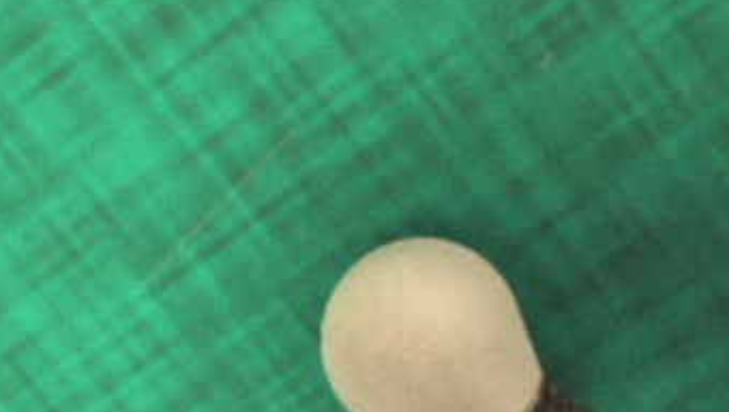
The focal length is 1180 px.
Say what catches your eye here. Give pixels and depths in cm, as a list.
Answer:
- bulb [451, 361]: 16.9 cm

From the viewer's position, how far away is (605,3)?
0.595 feet

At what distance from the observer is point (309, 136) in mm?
194

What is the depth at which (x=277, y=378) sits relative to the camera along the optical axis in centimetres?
20.7

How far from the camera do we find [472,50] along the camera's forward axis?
0.187 meters

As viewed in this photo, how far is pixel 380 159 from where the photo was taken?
0.194 meters

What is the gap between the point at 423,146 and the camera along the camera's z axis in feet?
0.630
